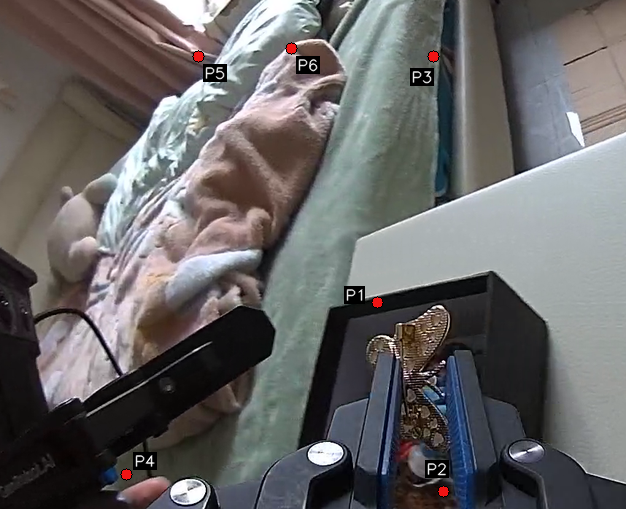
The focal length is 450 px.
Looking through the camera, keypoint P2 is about 18.1 cm away.
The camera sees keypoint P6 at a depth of 64.7 cm.
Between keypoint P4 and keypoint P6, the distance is 63.2 cm.
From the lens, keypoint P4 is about 46.8 cm away.
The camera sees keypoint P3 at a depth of 64.9 cm.
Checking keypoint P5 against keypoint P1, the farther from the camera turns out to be keypoint P5.
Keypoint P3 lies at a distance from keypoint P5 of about 148.1 cm.
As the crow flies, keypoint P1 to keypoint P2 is 10.0 cm.
